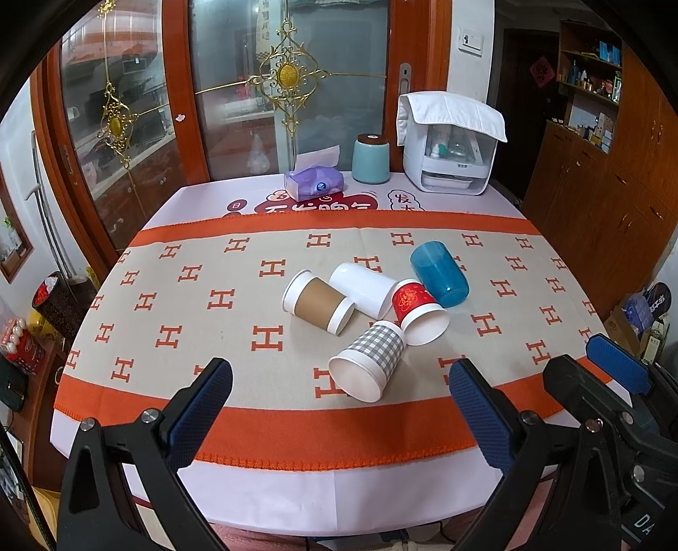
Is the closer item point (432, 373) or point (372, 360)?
point (372, 360)

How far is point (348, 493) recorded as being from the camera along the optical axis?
0.724 ft

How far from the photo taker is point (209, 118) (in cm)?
63.1

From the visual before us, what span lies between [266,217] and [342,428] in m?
0.48

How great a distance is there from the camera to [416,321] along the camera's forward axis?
333 millimetres

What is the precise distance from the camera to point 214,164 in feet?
2.46

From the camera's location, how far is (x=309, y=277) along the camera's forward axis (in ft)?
1.16

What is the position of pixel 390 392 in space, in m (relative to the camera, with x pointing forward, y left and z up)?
(0.307, -0.067, -0.133)

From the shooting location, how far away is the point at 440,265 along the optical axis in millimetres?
390

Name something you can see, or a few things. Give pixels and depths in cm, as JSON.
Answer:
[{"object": "red cup", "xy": [418, 313], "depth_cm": 31.6}, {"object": "blue cup", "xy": [440, 273], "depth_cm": 38.3}, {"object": "brown cup", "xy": [318, 307], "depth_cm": 33.8}, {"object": "checked cup", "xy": [367, 360], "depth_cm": 26.7}, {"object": "white cup", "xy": [364, 289], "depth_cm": 36.2}]

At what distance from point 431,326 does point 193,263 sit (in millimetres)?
457

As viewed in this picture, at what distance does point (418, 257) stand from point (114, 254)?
1.38 m

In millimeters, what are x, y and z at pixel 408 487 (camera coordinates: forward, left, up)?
(222, -80, -226)

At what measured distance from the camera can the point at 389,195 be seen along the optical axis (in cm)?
66.5

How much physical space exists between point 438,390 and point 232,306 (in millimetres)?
334

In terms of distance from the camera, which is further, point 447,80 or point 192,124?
point 192,124

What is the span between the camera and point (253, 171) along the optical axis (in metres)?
0.80

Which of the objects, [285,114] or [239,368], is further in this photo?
[285,114]
